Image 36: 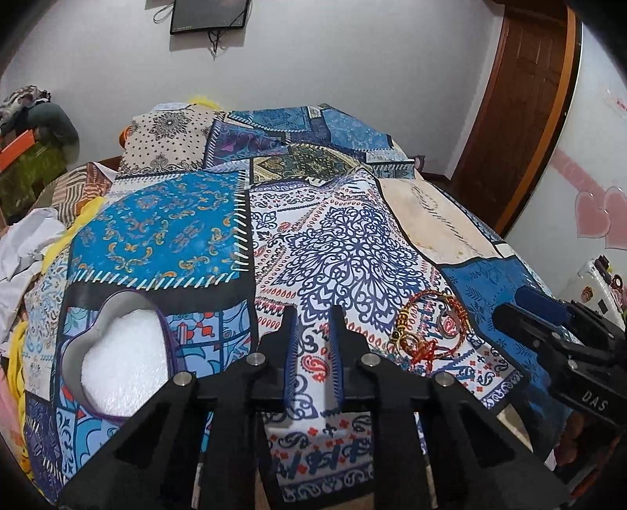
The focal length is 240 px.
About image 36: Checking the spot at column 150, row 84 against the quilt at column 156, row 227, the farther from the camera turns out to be the spot at column 150, row 84.
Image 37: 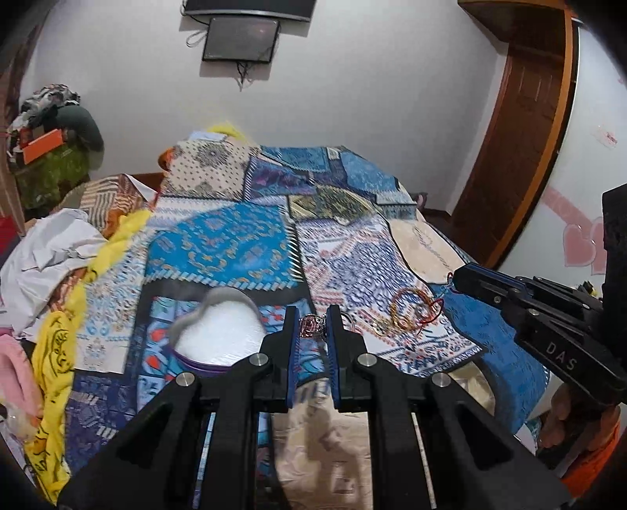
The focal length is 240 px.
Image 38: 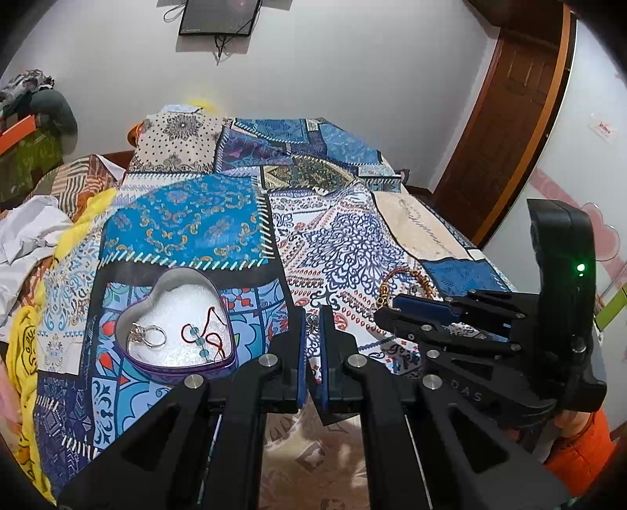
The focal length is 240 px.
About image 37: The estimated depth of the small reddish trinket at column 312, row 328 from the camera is 5.1 in.
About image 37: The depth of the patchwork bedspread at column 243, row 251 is 13.3 in.
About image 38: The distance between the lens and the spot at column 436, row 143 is 70.9 in.
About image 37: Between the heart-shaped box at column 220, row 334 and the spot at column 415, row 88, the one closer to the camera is the heart-shaped box at column 220, row 334.
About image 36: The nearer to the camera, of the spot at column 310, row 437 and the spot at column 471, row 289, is the spot at column 310, row 437.
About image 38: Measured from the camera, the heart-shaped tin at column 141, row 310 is 6.2 in away.
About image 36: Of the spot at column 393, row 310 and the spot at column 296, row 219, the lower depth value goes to the spot at column 393, row 310.
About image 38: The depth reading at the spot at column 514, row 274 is 35.8 in.
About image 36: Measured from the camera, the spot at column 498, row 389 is 4.0 in away.
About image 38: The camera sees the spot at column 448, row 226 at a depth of 16.6 in.
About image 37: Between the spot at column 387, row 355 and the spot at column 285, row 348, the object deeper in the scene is the spot at column 387, row 355.
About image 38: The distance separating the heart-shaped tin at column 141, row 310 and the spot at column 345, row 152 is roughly 28.2 in.
